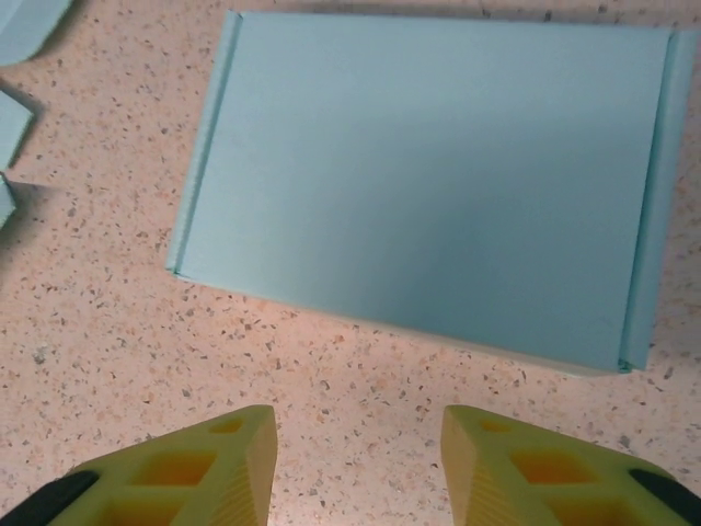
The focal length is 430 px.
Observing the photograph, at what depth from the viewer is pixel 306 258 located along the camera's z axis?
139 mm

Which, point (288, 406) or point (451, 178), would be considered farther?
point (288, 406)

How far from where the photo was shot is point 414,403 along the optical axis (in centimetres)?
16.6

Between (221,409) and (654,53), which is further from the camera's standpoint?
(221,409)

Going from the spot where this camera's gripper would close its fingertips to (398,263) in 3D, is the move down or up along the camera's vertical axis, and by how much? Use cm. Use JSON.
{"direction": "up", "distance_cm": 3.6}

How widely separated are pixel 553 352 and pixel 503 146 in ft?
0.205

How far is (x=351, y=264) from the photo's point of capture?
0.445ft

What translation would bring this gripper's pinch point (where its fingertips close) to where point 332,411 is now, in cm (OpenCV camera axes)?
(-0.9, 2.3, 8.0)

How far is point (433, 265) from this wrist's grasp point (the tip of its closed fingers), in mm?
56

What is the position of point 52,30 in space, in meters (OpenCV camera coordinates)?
(-0.156, -0.123, 0.220)

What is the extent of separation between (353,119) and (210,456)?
4.34 inches

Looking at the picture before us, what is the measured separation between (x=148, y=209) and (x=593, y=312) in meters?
0.189

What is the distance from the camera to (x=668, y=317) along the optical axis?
0.496 ft

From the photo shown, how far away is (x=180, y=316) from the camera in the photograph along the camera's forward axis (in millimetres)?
193

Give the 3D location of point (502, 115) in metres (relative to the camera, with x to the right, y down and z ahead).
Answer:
(0.046, -0.047, 0.132)

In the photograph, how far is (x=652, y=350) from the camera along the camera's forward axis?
0.495 ft

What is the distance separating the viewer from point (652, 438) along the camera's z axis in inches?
5.81

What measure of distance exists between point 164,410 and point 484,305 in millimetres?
147

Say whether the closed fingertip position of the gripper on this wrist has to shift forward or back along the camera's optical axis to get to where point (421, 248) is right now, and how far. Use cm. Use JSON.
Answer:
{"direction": "forward", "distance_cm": 3.9}

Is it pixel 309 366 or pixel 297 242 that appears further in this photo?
pixel 309 366

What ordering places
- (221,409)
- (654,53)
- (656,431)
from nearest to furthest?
(654,53)
(656,431)
(221,409)

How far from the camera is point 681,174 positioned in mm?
156

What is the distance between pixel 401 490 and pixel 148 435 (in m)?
0.113

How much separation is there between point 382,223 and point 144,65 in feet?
0.543

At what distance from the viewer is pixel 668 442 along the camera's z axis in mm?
146

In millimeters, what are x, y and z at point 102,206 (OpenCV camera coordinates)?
(-123, -30, 210)

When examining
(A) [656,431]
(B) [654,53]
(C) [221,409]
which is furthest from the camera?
(C) [221,409]
